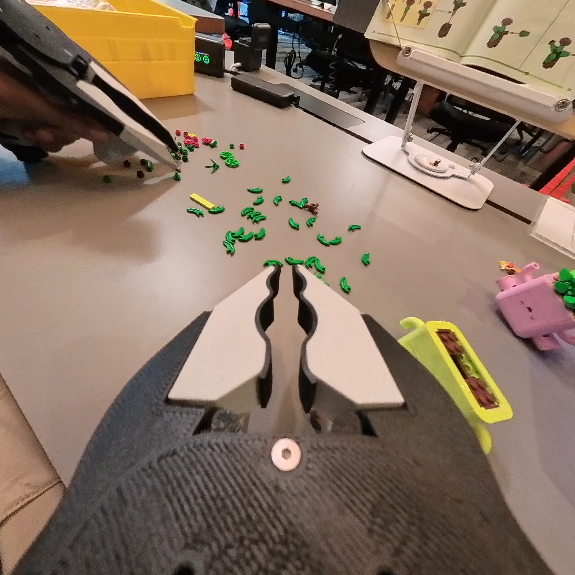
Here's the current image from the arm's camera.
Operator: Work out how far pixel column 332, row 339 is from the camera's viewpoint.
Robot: 3.3in
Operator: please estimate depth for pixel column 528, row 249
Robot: 13.5in
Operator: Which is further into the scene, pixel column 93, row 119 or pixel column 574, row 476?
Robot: pixel column 93, row 119
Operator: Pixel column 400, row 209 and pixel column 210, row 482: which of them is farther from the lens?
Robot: pixel column 400, row 209
